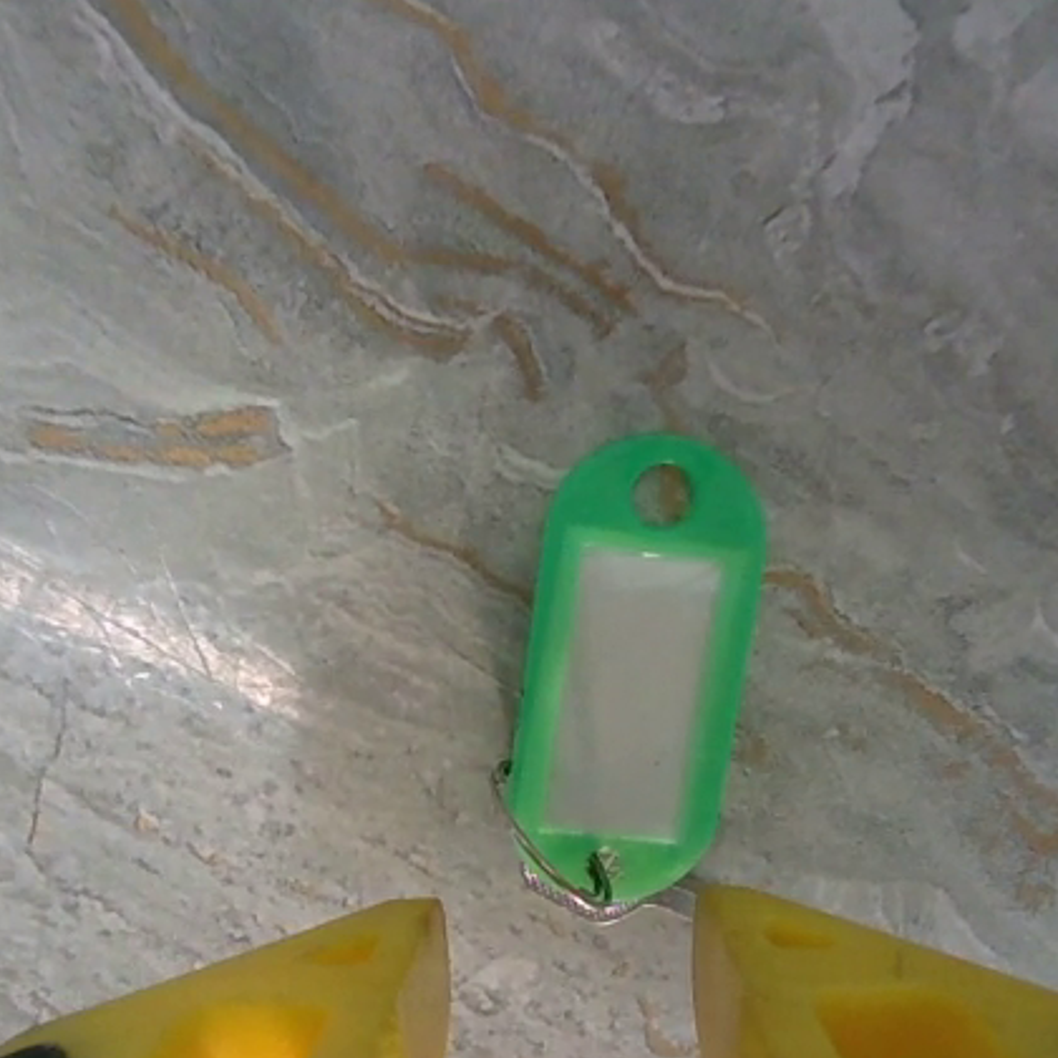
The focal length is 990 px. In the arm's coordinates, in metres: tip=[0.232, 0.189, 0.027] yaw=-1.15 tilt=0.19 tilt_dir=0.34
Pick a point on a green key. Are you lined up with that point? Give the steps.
Green key: at (636, 658)
Where the gripper would land: (571, 880)
Offset right in the picture ~ 0.006 m
Offset up in the picture ~ 0.024 m
Picture right, in the arm's axes = (cos(yaw), sin(yaw)) = (cos(-1.15), sin(-1.15)) = (0.408, -0.913)
Picture up, in the arm's axes = (-sin(yaw), cos(yaw)) = (0.913, 0.408)
Move = offset right * picture right + offset up * picture up = 0.006 * (0.408, -0.913) + 0.024 * (0.913, 0.408) = (0.024, 0.004) m
New position = tip + move = (0.232, 0.189) + (0.024, 0.004) = (0.256, 0.193) m
Distance to move = sqrt(0.024**2 + 0.004**2) = 0.024 m
Lined up (within 0.02 m)? 0.024 >= 0.02, so no
